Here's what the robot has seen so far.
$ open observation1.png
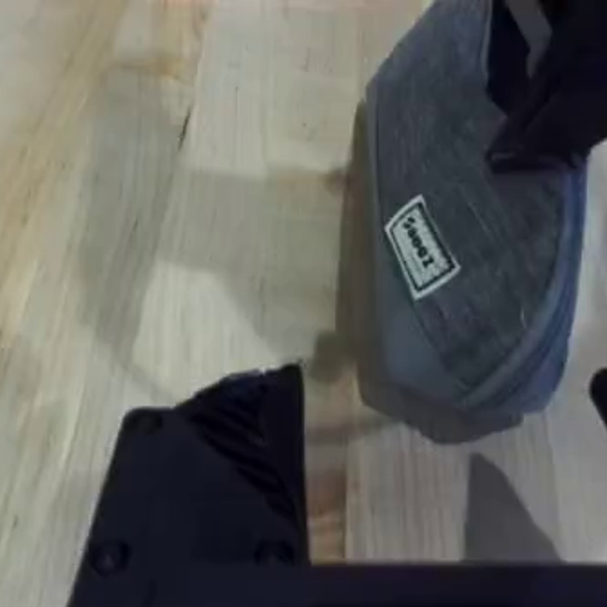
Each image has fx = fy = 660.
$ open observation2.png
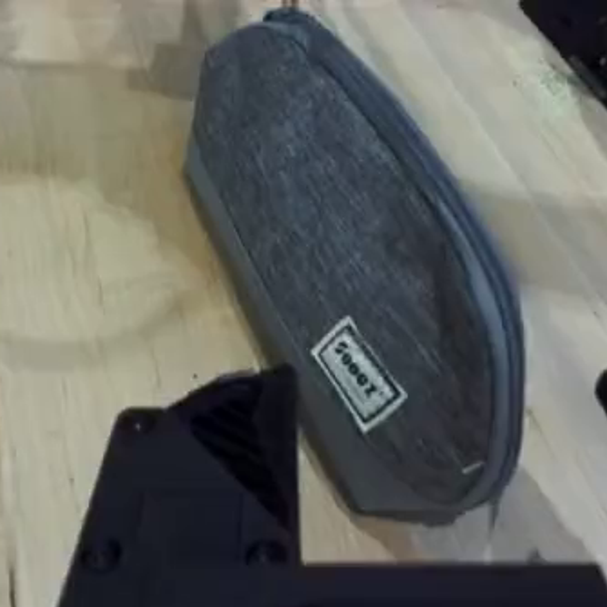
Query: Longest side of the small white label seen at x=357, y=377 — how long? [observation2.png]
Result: 0.036 m
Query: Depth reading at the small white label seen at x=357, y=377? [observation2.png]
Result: 0.227 m
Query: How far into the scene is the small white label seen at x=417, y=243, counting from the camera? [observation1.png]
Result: 0.250 m
